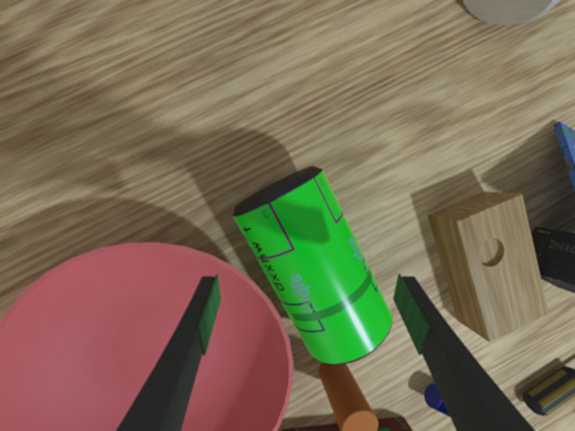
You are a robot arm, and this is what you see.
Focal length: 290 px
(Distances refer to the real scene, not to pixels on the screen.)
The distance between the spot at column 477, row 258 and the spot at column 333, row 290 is 127 mm.
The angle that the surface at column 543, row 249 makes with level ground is 90°.
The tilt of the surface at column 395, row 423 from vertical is 0°.
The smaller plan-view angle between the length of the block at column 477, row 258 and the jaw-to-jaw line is 69°.
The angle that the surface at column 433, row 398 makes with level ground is 90°.
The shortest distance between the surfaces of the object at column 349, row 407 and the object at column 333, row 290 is 33 mm.
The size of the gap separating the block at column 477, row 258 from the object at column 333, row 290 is 70 mm.
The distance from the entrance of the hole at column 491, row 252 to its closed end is 4 mm.
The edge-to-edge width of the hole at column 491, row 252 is 22 mm.
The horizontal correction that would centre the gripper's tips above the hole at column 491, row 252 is 157 mm.
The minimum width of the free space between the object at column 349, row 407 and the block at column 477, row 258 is 110 mm.
